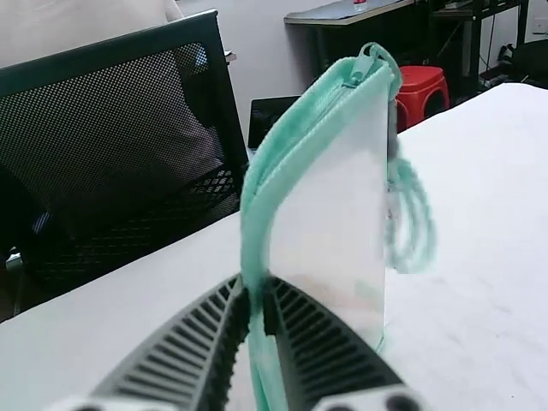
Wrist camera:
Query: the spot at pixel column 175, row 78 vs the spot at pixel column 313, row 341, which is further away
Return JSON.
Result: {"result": "spot at pixel column 175, row 78"}
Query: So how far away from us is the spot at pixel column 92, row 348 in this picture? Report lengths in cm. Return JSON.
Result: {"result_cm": 35.7}
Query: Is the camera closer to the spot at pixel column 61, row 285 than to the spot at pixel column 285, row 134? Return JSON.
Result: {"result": false}
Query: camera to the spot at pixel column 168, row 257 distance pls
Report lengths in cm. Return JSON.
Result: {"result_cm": 43.5}
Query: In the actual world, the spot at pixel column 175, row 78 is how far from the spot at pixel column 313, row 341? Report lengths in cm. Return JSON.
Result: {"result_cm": 63.0}
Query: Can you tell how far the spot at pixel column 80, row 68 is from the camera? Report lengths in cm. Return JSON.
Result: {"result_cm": 59.3}
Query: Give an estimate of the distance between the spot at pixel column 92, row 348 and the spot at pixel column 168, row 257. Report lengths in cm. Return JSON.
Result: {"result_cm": 11.7}
